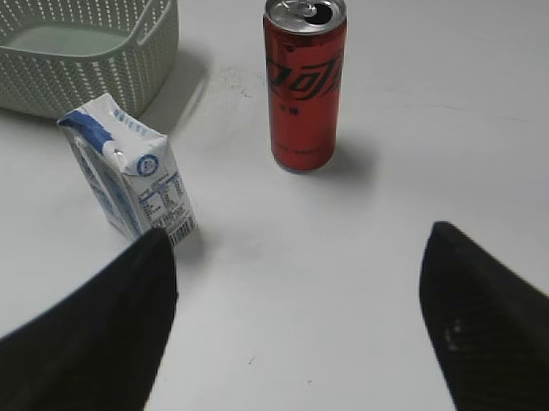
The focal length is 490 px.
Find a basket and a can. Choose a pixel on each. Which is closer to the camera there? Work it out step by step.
Basket: at (81, 18), depth ≈ 51.2 cm
Can: at (305, 15), depth ≈ 31.5 cm
Depths: 31.5 < 51.2
Closer: can
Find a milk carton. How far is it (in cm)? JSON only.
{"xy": [126, 157], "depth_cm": 28.4}
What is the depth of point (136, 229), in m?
0.33
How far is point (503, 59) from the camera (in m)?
0.51
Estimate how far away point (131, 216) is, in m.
0.32
